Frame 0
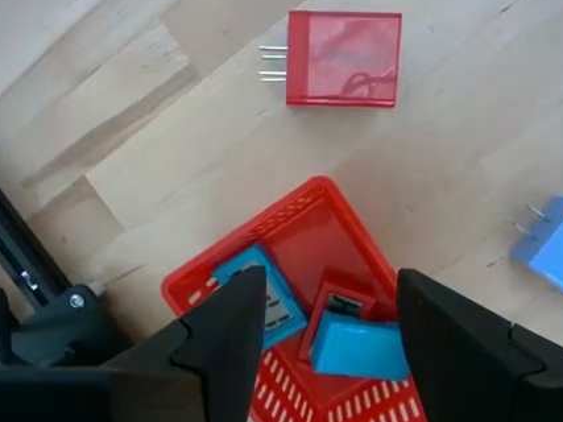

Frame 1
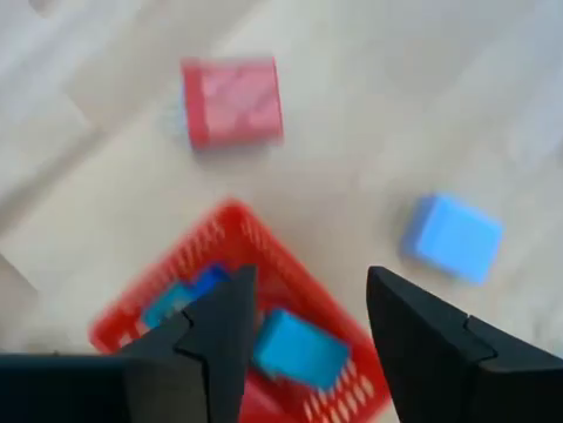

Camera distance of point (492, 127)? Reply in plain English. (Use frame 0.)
The depth is 255 mm.
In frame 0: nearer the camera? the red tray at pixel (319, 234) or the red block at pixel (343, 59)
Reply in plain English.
The red block is nearer the lens.
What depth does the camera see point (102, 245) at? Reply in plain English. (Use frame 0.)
Looks like 300 mm.
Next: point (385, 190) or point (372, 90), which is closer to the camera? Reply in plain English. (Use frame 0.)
Looks like point (372, 90).
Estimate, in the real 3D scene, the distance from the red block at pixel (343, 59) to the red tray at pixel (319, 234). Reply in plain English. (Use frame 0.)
That's roughly 112 mm.
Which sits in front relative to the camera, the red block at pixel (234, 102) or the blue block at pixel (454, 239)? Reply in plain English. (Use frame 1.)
It's the red block.
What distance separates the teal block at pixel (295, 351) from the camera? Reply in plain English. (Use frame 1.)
The camera is 243 mm from the teal block at pixel (295, 351).
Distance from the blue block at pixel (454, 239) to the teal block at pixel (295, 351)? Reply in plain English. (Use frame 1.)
Best guess: 132 mm.
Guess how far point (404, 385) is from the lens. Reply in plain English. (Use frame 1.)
Estimated at 81 mm.
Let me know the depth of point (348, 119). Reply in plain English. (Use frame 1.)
Somewhere near 285 mm.
